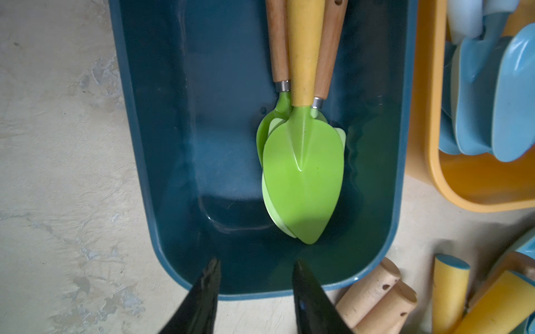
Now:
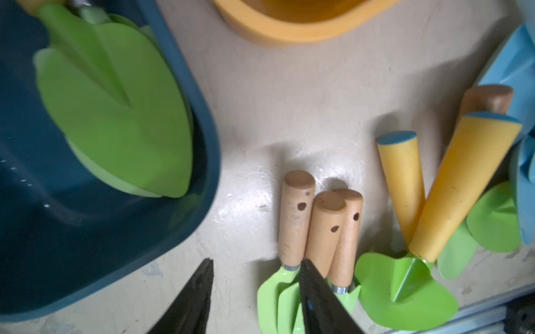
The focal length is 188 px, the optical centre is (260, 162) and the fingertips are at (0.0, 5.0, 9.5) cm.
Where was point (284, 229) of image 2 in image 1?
[360, 296]
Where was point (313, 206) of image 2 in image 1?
[391, 290]
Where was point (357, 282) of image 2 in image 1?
out of view
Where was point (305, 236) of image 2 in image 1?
[371, 308]
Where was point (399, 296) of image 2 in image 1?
out of view
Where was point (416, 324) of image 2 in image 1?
out of view
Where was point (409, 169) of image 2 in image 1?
[458, 290]
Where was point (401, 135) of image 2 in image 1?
[458, 262]
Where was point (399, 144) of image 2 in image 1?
[456, 268]
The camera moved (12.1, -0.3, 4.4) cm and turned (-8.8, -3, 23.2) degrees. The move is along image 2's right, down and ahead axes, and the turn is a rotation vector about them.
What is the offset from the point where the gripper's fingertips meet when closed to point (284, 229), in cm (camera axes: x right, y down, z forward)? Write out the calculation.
Match in image 1: (360, 296)
Lens distortion: small
Corrected for the turn = (360, 296) rotated by (8.8, 3, -23.2) degrees = (403, 213)
Parallax in x = 403 − 284 = 119 px
Pixels from centre = 403 − 260 = 143 px
Depth = (focal length × move right − pixels from centre × move ahead) ÷ parallax = (188 × 12.1 − 143 × 4.4) ÷ 119 = (2274.8 − 629.2) ÷ 119 = 1645.6 ÷ 119 = 13.8 cm
Right of the camera ≈ 1.8 cm
Down from the camera ≈ 4.6 cm
Offset = (right, down, depth) − fingertips = (1.8, 4.6, 13.8) − (0.0, 5.0, 9.5) = (1.8, -0.4, 4.3) cm
Would the fingertips close on that exact spot? no
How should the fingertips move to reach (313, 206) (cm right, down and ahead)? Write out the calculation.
Match in image 1: (391, 290)
Lens distortion: small
Corrected for the turn = (391, 290) rotated by (8.8, 3, -23.2) degrees = (431, 197)
Parallax in x = 431 − 313 = 118 px
Pixels from centre = 431 − 260 = 171 px
Depth = (focal length × move right − pixels from centre × move ahead) ÷ parallax = (188 × 12.1 − 171 × 4.4) ÷ 118 = (2274.8 − 752.4) ÷ 118 = 1522.4 ÷ 118 = 12.9 cm
Right of the camera = (x − centre x) × depth ÷ focal length = (313 − 260) × 12.9 ÷ 188 = 3.6 cm
Down from the camera = (y − centre y) × depth ÷ focal length = (206 − 162) × 12.9 ÷ 188 = 3.0 cm
Offset = (right, down, depth) − fingertips = (3.6, 3.0, 12.9) − (0.0, 5.0, 9.5) = (3.6, -2.0, 3.4) cm
Would the fingertips close on that exact spot? no
